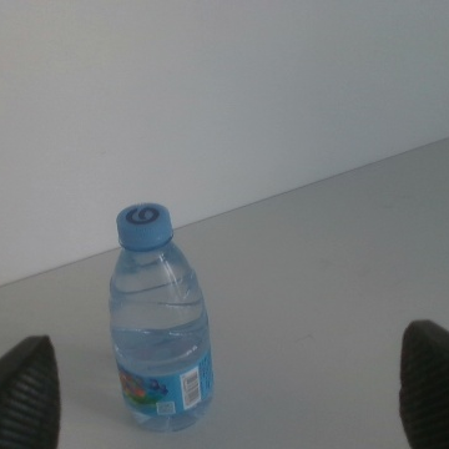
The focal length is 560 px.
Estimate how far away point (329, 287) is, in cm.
55.0
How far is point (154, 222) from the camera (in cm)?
34.1
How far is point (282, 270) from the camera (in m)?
0.58
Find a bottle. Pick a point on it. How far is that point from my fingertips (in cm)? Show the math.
Where the fingertips would meet: pixel (235, 372), depth ≈ 11.9 cm
Bottle: pixel (159, 313), depth ≈ 35.1 cm
Ahead = object depth − fingertip depth = 35.1 − 11.9 = 23.2 cm
Right of the fingertips ≈ -3.9 cm
Down from the fingertips ≈ 2.4 cm
Total distance = √(ahead² + right² + down²) = √(23.2² + (-3.9)² + 2.4²) = 23.6 cm
